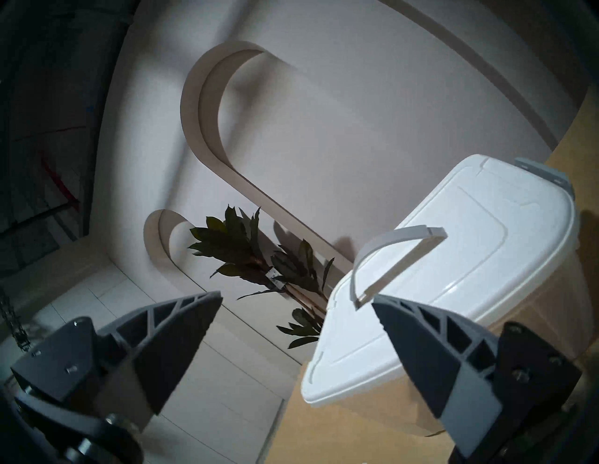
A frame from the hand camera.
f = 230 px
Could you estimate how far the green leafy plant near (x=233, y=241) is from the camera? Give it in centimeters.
131.2
